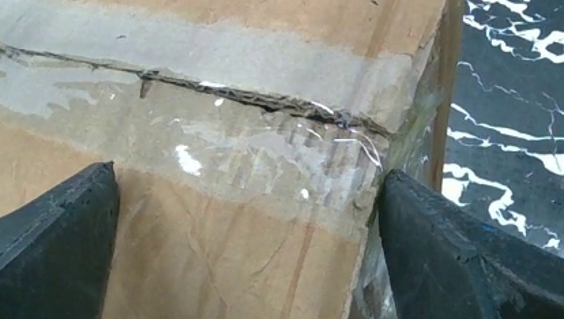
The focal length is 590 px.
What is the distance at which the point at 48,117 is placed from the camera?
166 millimetres

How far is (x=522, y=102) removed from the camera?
35.8 centimetres

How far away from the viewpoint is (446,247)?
98 mm

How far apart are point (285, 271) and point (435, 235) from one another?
4.2 centimetres

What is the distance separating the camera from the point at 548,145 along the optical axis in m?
0.347

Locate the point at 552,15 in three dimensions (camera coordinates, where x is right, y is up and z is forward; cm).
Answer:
(16.9, 9.1, 36.9)

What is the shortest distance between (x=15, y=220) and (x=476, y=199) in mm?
291

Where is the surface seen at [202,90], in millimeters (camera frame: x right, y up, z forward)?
(-22, 19, 157)

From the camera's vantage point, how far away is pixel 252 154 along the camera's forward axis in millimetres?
147

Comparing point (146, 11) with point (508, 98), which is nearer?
point (146, 11)

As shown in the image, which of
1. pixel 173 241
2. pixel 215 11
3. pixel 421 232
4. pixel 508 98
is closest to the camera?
pixel 421 232

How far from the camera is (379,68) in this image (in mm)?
147

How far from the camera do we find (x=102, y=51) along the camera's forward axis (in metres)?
0.170

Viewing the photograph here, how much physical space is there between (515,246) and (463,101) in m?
0.283

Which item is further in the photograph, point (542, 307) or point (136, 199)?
point (136, 199)

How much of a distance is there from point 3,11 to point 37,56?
2.7 cm

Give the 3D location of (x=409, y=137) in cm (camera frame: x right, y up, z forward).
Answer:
(3.2, 0.6, 15.1)

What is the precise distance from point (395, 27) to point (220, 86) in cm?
4.8

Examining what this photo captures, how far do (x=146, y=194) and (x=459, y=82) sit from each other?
10.62 inches

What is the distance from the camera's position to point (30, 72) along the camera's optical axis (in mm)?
174

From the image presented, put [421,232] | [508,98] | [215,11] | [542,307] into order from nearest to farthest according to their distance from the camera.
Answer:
[542,307], [421,232], [215,11], [508,98]

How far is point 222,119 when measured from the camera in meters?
0.153

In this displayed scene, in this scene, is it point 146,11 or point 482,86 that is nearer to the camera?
point 146,11
